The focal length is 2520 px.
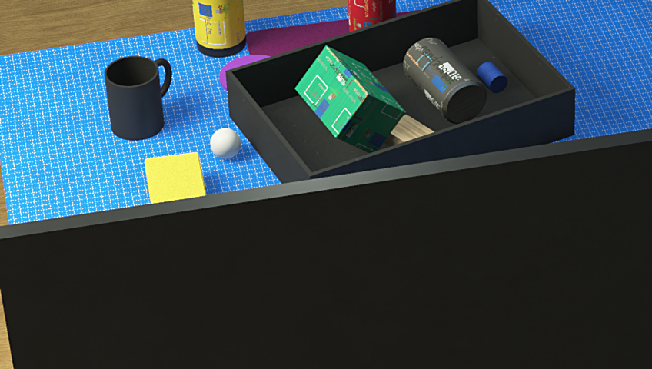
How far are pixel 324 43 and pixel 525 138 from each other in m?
0.307

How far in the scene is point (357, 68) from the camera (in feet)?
10.821

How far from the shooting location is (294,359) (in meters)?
2.633

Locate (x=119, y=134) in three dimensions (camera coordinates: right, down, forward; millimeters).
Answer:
(-273, -66, 3335)

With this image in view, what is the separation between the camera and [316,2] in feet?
15.617

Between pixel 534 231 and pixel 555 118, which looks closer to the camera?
pixel 534 231

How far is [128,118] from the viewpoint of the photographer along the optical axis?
331.0cm

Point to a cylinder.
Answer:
[492,77]

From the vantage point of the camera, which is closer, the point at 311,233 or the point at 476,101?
the point at 311,233

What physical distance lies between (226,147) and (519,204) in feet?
2.553

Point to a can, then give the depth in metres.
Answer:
[444,81], 3.296 metres

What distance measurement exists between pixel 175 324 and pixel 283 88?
846mm

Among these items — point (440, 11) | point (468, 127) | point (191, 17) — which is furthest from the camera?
point (191, 17)

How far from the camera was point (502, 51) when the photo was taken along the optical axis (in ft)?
11.200

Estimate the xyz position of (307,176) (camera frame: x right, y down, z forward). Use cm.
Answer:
(-2.3, -1.0, 313.6)

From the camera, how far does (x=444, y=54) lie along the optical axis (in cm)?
333.5

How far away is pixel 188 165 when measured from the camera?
3.219 m

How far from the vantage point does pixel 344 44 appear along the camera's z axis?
3376 millimetres

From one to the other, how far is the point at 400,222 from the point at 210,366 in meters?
0.257
